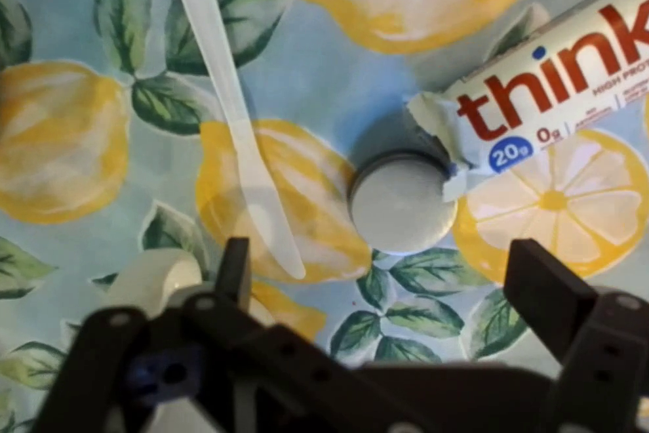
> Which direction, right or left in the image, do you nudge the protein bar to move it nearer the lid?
left
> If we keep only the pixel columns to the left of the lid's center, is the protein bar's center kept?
no
